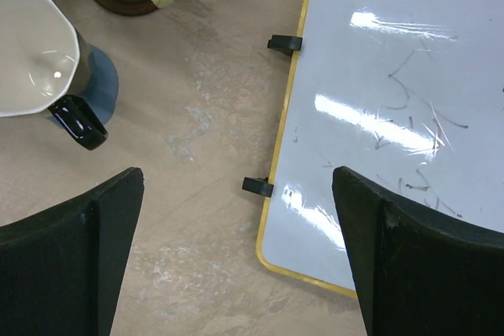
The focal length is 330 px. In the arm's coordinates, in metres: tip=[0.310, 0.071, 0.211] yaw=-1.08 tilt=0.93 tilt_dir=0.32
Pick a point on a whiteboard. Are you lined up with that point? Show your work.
Whiteboard: pixel (396, 100)
Going straight down, the gripper lands at: (198, 156)
Error right in the image ≈ 0.172 m
Error up in the image ≈ 0.052 m
Image right, in the arm's axes = (cos(yaw), sin(yaw)) = (cos(-1.08), sin(-1.08)) = (0.471, -0.882)
Image up, in the arm's axes = (-sin(yaw), cos(yaw)) = (0.882, 0.471)
Move = error right × image right + error up × image up = 0.172 × (0.471, -0.882) + 0.052 × (0.882, 0.471) = (0.127, -0.127) m
Goal = tip + move = (0.310, 0.071) + (0.127, -0.127) = (0.437, -0.056) m
Distance to move = √(0.127² + (-0.127)²) = 0.180 m
Lined up (within 0.02 m)? 0.180 ≥ 0.02, so no
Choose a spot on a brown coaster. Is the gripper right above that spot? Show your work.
Brown coaster: pixel (128, 2)
Going straight down, the gripper lands at: (198, 156)
Error right in the image ≈ -0.069 m
Error up in the image ≈ 0.151 m
Image right, in the arm's axes = (cos(yaw), sin(yaw)) = (cos(-1.08), sin(-1.08)) = (0.471, -0.882)
Image up, in the arm's axes = (-sin(yaw), cos(yaw)) = (0.882, 0.471)
Move = error right × image right + error up × image up = -0.069 × (0.471, -0.882) + 0.151 × (0.882, 0.471) = (0.101, 0.132) m
Goal = tip + move = (0.310, 0.071) + (0.101, 0.132) = (0.411, 0.203) m
Distance to move = √(0.101² + 0.132²) = 0.166 m
Lined up (within 0.02 m)? 0.166 ≥ 0.02, so no
